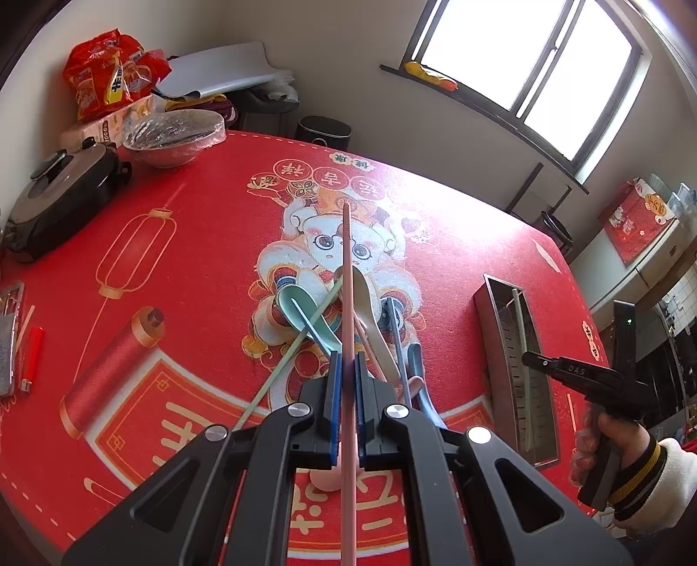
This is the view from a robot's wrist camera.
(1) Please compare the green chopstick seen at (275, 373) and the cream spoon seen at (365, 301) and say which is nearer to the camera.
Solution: the green chopstick
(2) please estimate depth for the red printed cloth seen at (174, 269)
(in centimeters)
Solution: 26.7 cm
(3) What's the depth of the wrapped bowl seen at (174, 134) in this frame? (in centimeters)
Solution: 32.6 cm
